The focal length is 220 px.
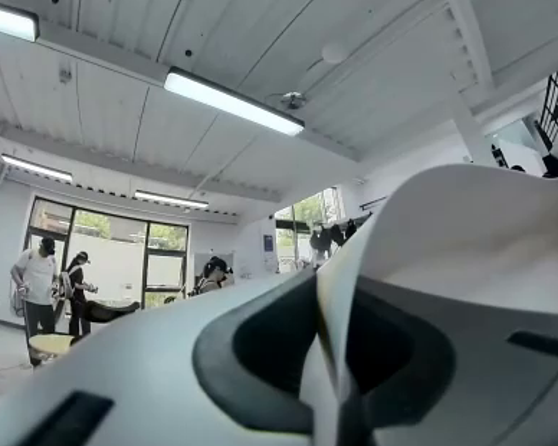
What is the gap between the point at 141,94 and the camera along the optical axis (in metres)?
1.64

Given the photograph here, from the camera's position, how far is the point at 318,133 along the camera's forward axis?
7.752 feet

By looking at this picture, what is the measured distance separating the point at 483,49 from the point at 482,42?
0.10 meters

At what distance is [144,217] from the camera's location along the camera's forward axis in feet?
14.30

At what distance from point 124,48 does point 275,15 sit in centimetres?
120.0

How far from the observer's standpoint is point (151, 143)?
2407mm

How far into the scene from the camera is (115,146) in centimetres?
240.3

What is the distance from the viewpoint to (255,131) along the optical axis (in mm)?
2294

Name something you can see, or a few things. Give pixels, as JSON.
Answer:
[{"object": "cloth", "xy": [479, 233]}]

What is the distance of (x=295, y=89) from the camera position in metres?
1.70

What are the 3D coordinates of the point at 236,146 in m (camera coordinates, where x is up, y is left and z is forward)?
(0.931, 0.547, 2.570)

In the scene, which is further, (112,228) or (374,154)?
(112,228)

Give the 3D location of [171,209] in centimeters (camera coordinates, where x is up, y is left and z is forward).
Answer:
(21.3, 227.3, 450.5)

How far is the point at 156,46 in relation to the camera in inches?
46.75

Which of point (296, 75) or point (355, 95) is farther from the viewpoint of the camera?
point (355, 95)

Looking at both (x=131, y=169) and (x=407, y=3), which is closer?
(x=407, y=3)

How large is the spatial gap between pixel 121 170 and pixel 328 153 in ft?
9.33

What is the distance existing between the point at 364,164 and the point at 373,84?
1.32 metres
